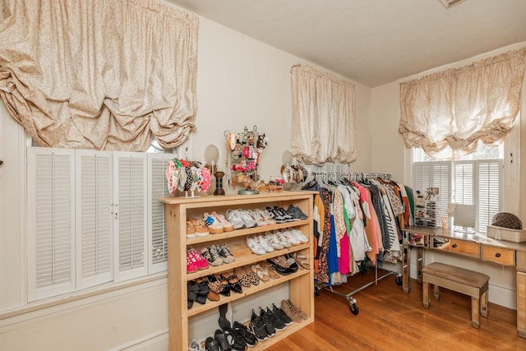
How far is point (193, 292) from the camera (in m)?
1.818
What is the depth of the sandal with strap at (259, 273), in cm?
223.4
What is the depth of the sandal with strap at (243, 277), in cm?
210.4
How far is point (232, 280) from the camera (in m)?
2.010
